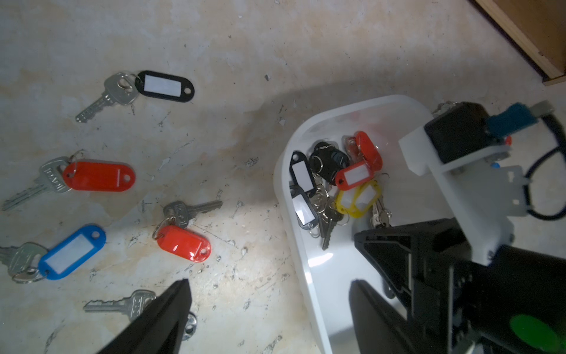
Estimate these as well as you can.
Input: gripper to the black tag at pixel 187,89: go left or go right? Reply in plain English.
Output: Left, that's it.
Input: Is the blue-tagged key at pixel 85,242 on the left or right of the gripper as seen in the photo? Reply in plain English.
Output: I'd say left.
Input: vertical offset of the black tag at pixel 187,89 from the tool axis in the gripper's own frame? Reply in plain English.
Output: The gripper's vertical error to the black tag at pixel 187,89, expressed in its own frame, is 7.3 centimetres up.
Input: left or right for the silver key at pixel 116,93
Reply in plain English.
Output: Going by the photo, left.
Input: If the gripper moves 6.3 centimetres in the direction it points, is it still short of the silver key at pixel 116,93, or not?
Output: yep
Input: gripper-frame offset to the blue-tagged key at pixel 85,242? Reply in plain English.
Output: Move 15.7 centimetres left, 3.0 centimetres down and 6.0 centimetres forward.
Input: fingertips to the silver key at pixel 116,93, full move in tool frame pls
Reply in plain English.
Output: The fingertips will meet the silver key at pixel 116,93 after a gripper-frame move of 13.9 centimetres left, 7.1 centimetres up and 12.2 centimetres forward.
